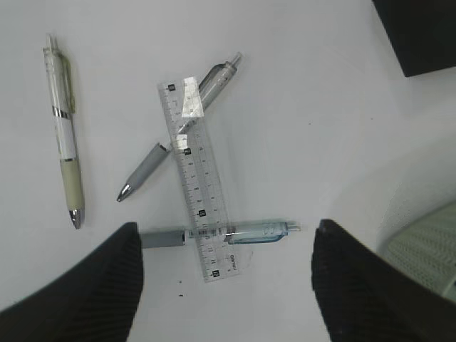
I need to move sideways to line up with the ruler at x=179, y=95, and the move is 1.3in to the left.
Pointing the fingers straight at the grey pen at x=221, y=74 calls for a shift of 0.0in to the left and 0.8in up.
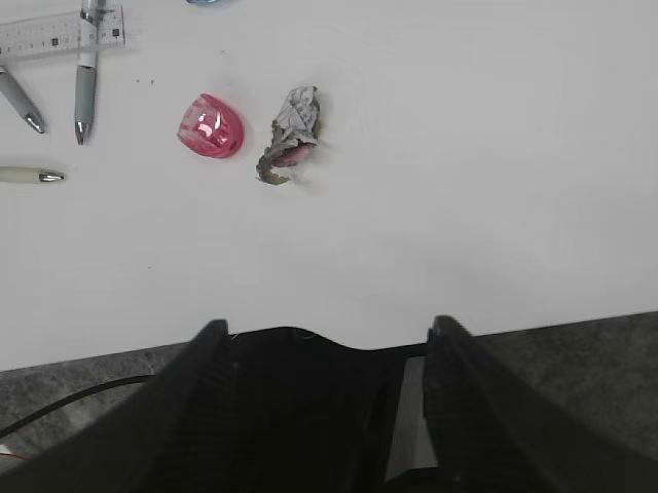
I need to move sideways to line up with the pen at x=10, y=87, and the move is 9.0in to the left.
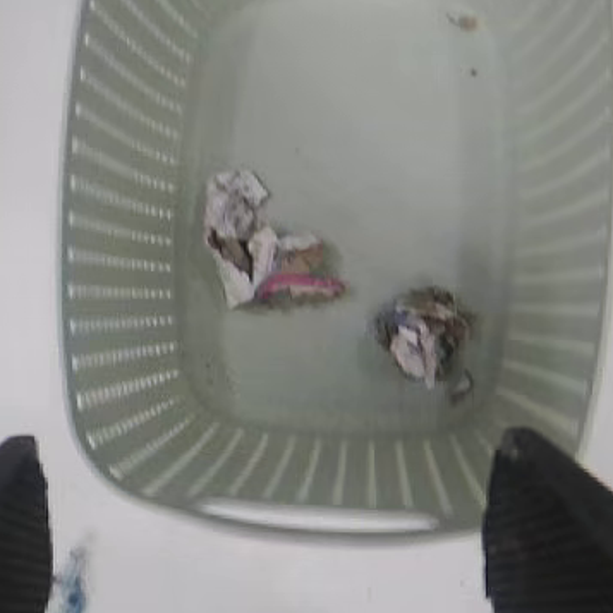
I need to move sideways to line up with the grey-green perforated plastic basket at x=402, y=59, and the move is 2.3in to the right.
